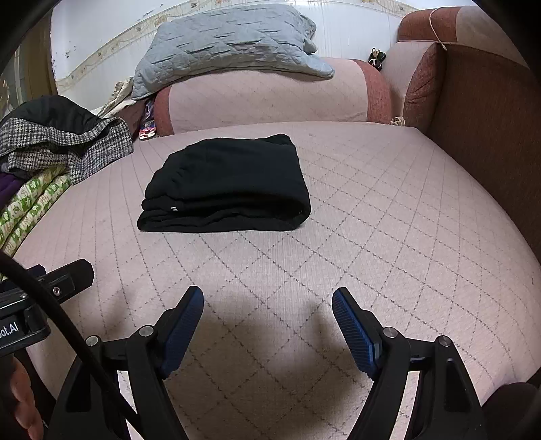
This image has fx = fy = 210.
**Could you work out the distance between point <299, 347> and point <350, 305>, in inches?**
About 2.3 inches

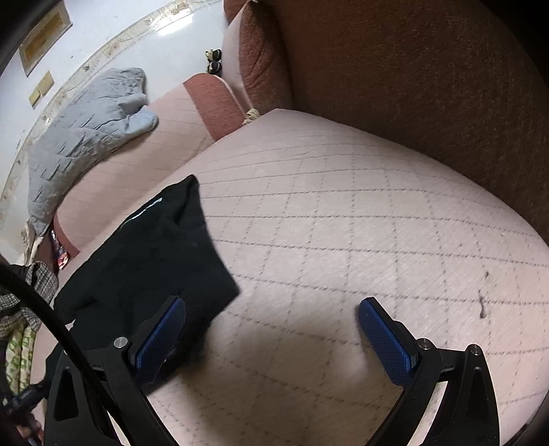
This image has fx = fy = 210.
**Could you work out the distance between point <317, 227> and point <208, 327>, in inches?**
About 5.1 inches

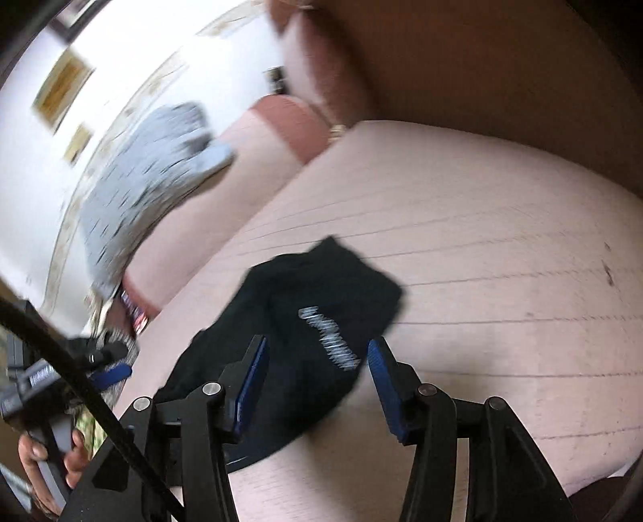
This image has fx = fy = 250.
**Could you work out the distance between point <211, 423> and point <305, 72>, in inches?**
About 27.6 inches

